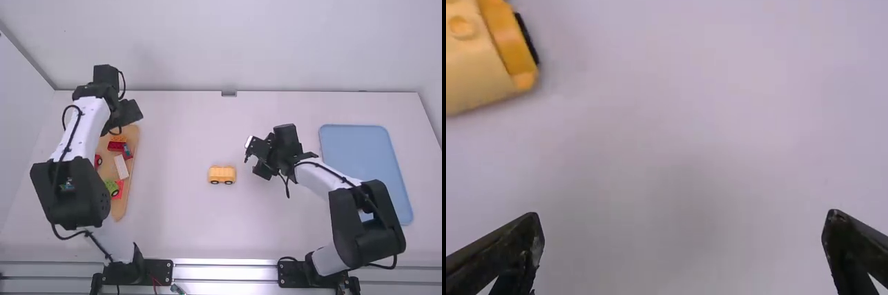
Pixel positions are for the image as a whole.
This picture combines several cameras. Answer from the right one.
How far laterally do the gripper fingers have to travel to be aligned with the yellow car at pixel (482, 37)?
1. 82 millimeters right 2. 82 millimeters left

2

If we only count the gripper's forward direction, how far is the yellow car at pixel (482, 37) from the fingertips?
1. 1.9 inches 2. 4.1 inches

1

